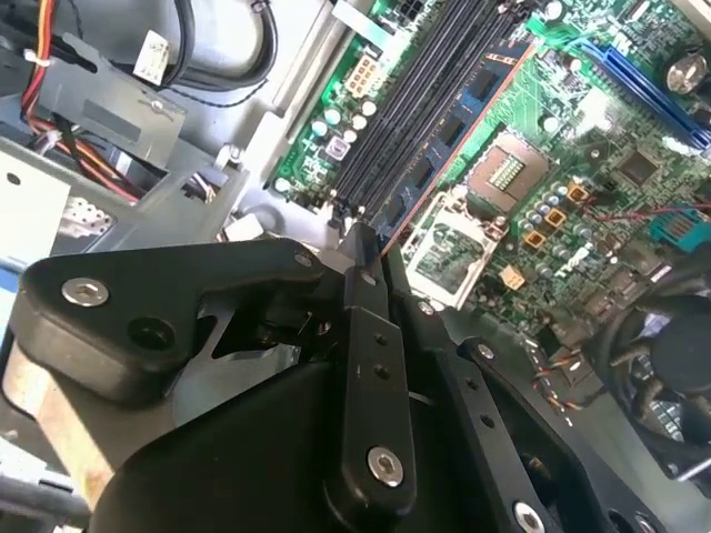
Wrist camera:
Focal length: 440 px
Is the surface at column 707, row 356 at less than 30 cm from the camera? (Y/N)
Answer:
Y
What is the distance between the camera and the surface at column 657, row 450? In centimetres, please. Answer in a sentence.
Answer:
The camera's distance to the surface at column 657, row 450 comes out to 21 cm.
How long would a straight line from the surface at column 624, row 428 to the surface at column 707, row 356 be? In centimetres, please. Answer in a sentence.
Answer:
Measured in 3D, the distance from the surface at column 624, row 428 to the surface at column 707, row 356 is 7 cm.
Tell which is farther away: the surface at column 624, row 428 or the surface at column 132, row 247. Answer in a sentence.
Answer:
Of the surface at column 624, row 428 and the surface at column 132, row 247, the one with the larger depth is the surface at column 624, row 428.
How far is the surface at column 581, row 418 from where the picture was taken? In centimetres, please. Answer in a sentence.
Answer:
The camera sees the surface at column 581, row 418 at a depth of 28 cm.
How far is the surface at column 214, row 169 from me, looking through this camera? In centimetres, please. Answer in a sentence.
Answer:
From where the picture was taken, the surface at column 214, row 169 is about 25 cm away.
